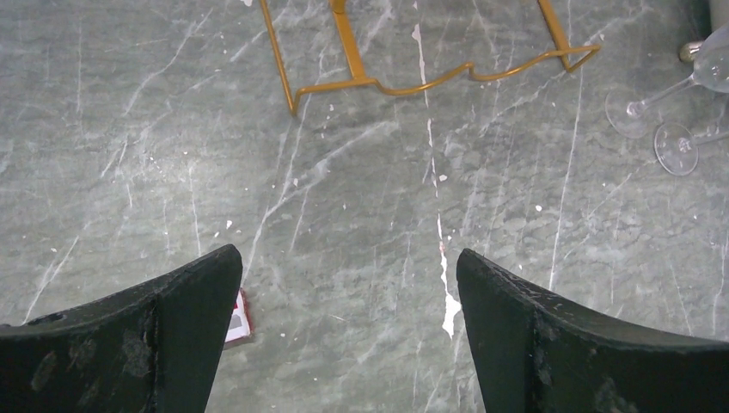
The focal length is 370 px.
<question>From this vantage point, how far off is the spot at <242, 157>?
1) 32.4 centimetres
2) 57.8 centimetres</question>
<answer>1</answer>
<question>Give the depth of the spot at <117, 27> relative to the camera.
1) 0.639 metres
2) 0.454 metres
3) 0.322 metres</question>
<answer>3</answer>
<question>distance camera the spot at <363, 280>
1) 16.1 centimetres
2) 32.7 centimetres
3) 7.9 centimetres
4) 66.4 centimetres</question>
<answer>2</answer>
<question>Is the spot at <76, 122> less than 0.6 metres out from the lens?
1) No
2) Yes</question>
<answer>2</answer>
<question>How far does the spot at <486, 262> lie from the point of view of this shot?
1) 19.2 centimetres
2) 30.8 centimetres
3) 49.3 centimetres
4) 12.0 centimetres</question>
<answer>4</answer>
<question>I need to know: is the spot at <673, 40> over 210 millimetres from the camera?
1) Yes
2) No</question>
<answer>1</answer>
